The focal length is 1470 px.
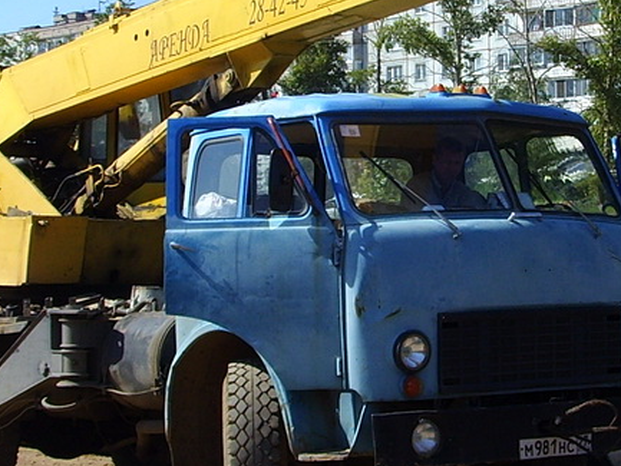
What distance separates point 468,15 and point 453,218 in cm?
3615

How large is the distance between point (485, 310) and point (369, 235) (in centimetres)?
71

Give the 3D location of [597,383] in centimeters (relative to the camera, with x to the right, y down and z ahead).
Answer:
(155, 81, 794)

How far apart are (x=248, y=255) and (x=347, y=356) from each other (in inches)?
36.5

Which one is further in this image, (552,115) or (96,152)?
(96,152)

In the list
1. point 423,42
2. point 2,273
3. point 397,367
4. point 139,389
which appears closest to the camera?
point 397,367

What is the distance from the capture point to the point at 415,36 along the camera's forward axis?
43.0 metres

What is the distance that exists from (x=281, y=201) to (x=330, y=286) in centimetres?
65

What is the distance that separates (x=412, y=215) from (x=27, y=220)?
364cm

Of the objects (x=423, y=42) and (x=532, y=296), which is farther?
(x=423, y=42)

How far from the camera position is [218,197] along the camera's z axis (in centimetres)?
849

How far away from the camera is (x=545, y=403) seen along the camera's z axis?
7687mm

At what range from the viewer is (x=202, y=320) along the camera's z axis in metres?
8.30

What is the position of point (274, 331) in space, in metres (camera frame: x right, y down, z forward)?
(-0.19, 0.53, 7.89)

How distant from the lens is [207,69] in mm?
10444

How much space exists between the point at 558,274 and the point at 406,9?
95.0 inches

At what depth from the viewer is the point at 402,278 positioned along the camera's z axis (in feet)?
24.6

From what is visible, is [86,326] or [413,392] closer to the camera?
[413,392]

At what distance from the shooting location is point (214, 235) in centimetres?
837

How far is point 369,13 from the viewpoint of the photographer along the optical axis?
934 cm

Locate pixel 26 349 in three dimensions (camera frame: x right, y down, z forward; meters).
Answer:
(-1.87, 0.76, 9.82)

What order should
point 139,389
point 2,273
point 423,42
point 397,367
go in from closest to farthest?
point 397,367, point 139,389, point 2,273, point 423,42

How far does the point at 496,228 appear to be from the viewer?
25.5ft
